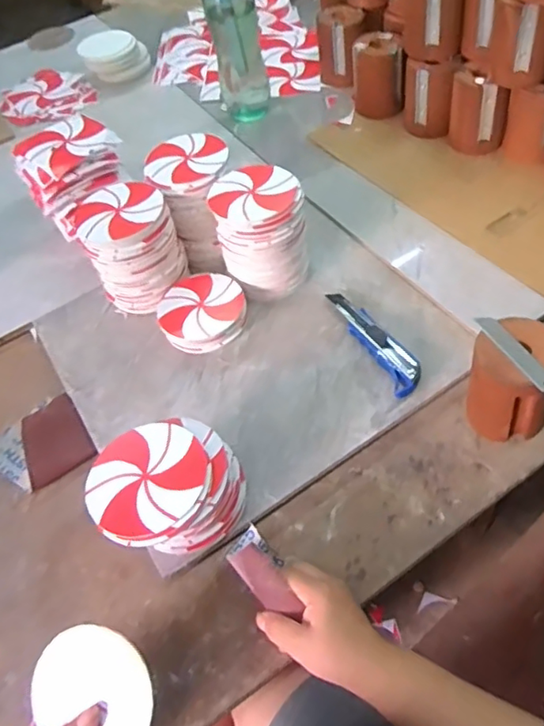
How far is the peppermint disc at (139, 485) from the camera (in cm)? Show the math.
Endpoints: (84, 482), (209, 482)
Physical size ≈ 10.5 cm
Apparent size = 209 - 84 = 125 px
Focal length ≈ 570 px
Depth = focal length · physical size / apparent size = 570 · 10.5 / 125 = 47.9 cm
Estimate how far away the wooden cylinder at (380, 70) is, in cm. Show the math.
Endpoints: (378, 31), (378, 119)
Physical size ≈ 13.8 cm
Apparent size = 119 - 31 = 88 px
Depth = focal length · physical size / apparent size = 570 · 13.8 / 88 = 89.4 cm
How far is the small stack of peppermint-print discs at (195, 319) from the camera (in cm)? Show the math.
Endpoints: (155, 313), (246, 313)
Physical size ≈ 10.8 cm
Apparent size = 246 - 155 = 91 px
Depth = focal length · physical size / apparent size = 570 · 10.8 / 91 = 67.6 cm
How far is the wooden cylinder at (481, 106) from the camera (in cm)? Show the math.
Endpoints: (478, 73), (468, 155)
Physical size ≈ 11.5 cm
Apparent size = √((478 - 468)² + (155 - 73)²) = 83 px
Depth = focal length · physical size / apparent size = 570 · 11.5 / 83 = 79.0 cm
